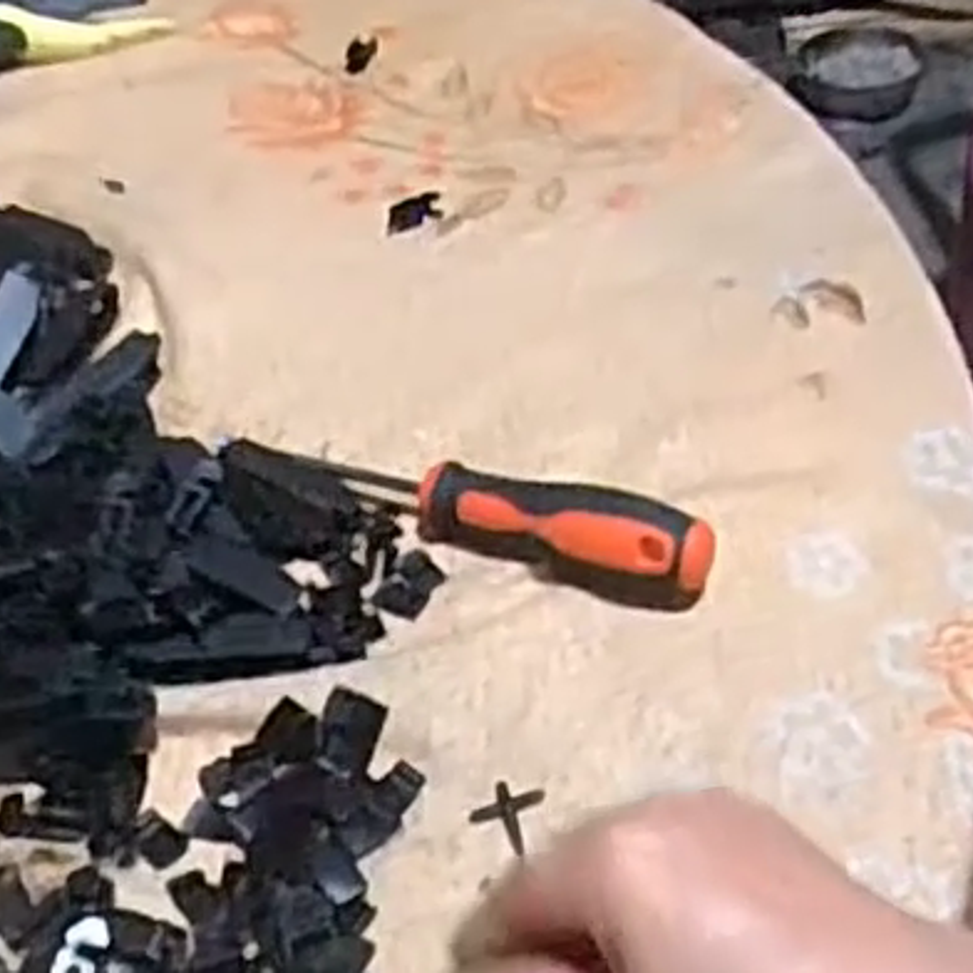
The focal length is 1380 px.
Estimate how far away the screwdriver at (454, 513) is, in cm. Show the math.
Edges: (237, 442), (703, 594)
Real span across the view ≈ 17.9 cm
Span in pixels = √((703 - 237)² + (594 - 442)²) = 490 px
Depth = focal length × real span / span in pixels = 1380 × 17.9 / 490 = 50.4 cm
